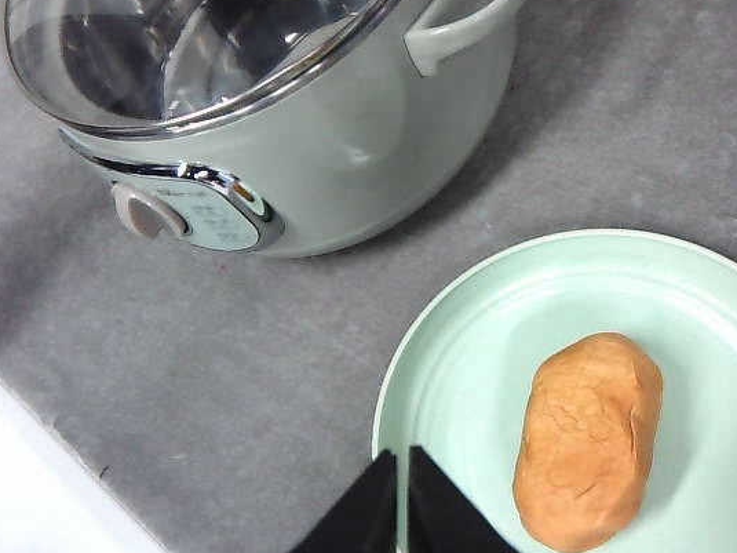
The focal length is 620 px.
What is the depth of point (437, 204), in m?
0.364
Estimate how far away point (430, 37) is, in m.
0.249
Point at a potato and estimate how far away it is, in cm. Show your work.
Location: (595, 400)
Edges: (568, 552), (606, 332)
Size in pixels = sqrt((606 - 568)**2 + (552 - 332)**2) = 223 px
Real size ~ 8.9 cm
Distance from the camera = focal length * real size / size in pixels = 620 * 8.9 / 223 = 24.7 cm
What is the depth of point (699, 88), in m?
0.337
